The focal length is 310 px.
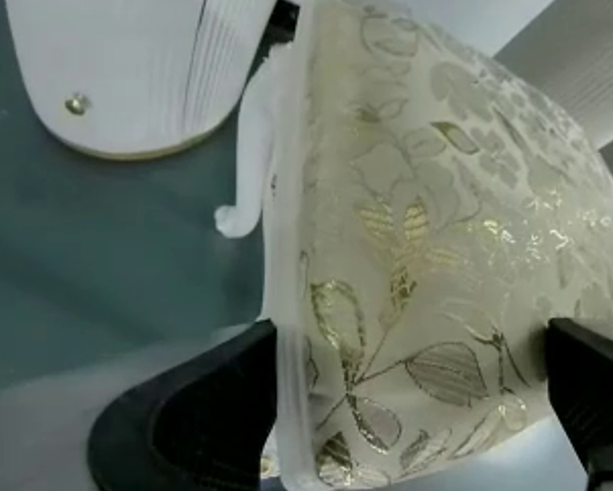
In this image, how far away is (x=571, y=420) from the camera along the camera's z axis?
0.253ft

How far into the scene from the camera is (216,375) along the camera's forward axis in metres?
0.084

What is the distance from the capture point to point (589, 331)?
0.250 ft

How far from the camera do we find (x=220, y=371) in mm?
85
